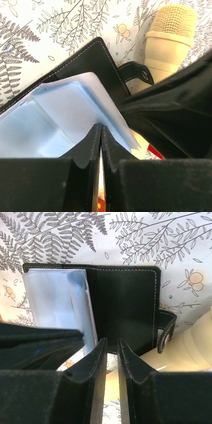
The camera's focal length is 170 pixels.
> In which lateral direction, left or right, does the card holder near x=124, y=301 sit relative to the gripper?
Right, no doubt.
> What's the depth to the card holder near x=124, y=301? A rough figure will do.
Its depth is about 172 millimeters.
